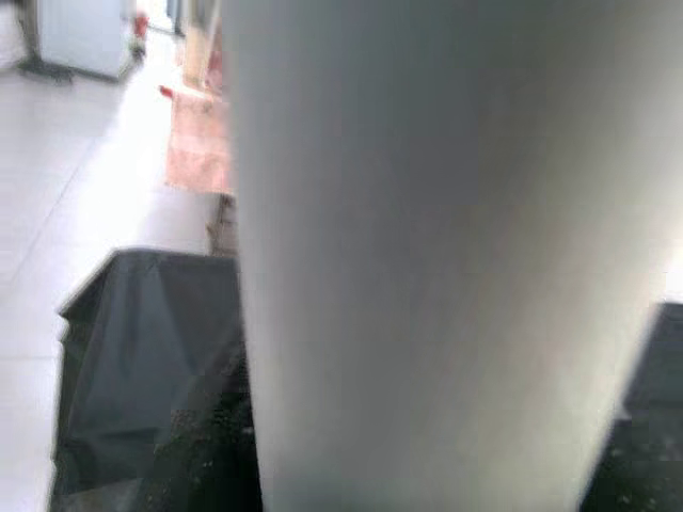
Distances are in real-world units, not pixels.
The direct distance between the point at <442, 92> and the point at <260, 186> works out to 2.4 centimeters.
From the lens, the point at <260, 186> is about 5.2 centimeters away.
The scene depth at the point at <442, 92> is 4.1 centimeters.
The Euclidean distance from the point at <621, 252> to the point at <527, 411> measures 2.3 centimeters.
The depth of the point at <543, 412> is 5.5 centimeters.
Along the camera's viewing axis, the point at <521, 97> is 4.0 centimeters out.
